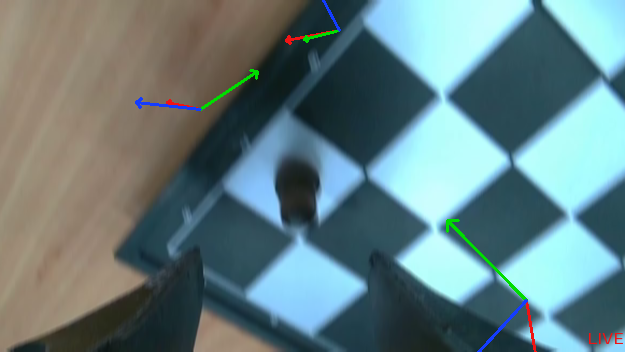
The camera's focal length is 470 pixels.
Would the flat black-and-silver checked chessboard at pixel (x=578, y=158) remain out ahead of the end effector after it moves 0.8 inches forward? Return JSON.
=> {"result": true}
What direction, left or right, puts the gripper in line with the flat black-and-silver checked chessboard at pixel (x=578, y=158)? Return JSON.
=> {"result": "right"}
